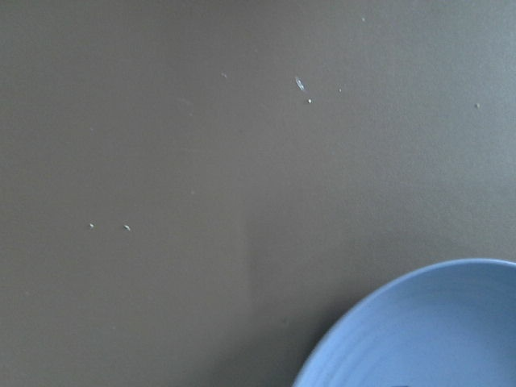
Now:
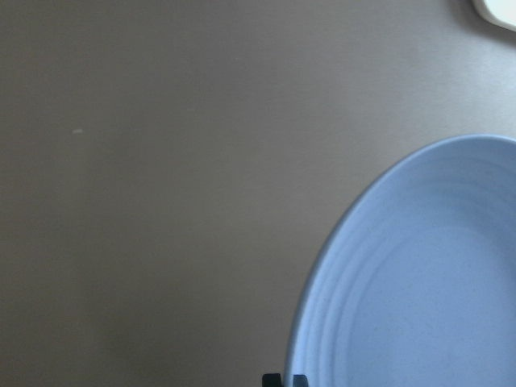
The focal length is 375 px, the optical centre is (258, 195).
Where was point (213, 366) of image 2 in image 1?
out of view
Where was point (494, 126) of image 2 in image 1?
out of view
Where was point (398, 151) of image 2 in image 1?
out of view
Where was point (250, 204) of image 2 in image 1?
out of view
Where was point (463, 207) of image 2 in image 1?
out of view
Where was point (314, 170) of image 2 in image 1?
out of view
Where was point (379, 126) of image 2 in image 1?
out of view
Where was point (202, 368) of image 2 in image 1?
out of view
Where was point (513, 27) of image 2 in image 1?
out of view
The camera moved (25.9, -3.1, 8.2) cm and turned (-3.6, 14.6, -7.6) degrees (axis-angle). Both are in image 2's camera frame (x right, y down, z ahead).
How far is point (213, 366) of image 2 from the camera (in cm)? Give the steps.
In image 1: out of view, so can't triangulate
Depth ≈ 25.4 cm
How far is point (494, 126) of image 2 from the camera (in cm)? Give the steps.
In image 1: out of view, so can't triangulate
Depth ≈ 36.8 cm
